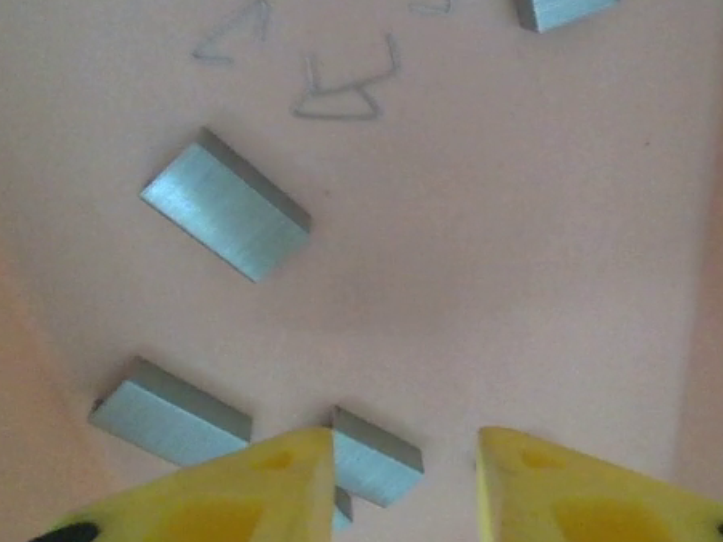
Query: Which of the surface at [310, 424] or the surface at [432, 238] is the shorter distance from the camera?
Result: the surface at [432, 238]
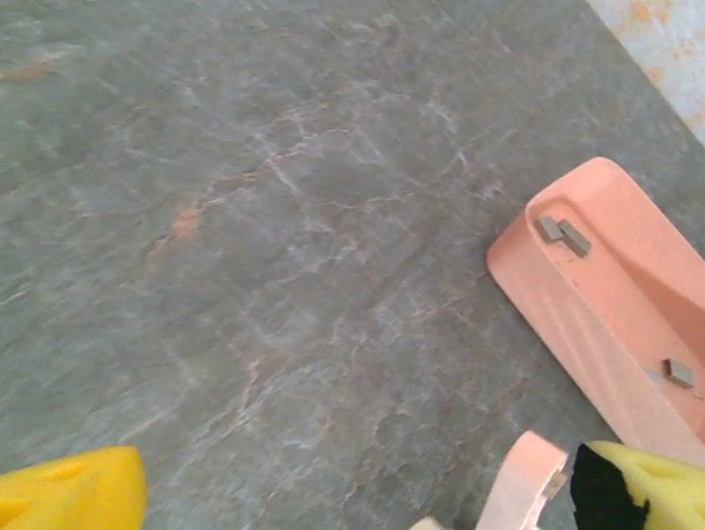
Query: Which of the surface at [407, 98] or the surface at [112, 47] is the shorter distance from the camera?
Result: the surface at [112, 47]
